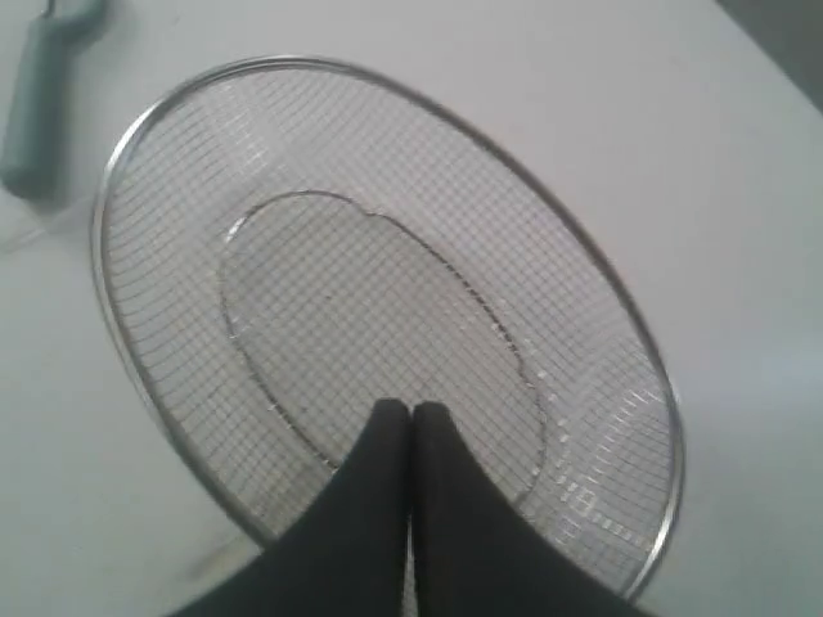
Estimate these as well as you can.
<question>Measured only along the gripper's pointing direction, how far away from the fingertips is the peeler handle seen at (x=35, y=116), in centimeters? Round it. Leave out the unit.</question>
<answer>24</answer>
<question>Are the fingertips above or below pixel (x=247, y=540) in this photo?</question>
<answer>above</answer>
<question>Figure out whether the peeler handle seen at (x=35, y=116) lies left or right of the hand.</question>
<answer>left</answer>
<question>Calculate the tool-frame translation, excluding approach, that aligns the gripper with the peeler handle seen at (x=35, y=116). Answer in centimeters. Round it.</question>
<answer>left by 19, then up by 4</answer>
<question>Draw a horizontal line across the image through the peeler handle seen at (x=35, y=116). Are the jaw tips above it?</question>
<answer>no</answer>
